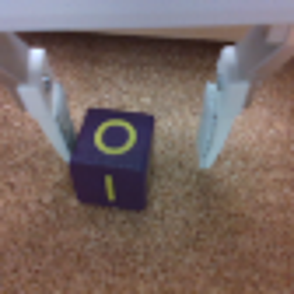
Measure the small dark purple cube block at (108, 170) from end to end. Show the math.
Real size ~ 4.6 cm
Endpoints: (105, 206), (115, 112)
Size in pixels = sqrt((115 - 105)**2 + (206 - 112)**2) = 95 px
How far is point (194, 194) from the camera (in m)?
0.192
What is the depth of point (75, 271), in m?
0.164
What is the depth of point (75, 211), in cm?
18.4
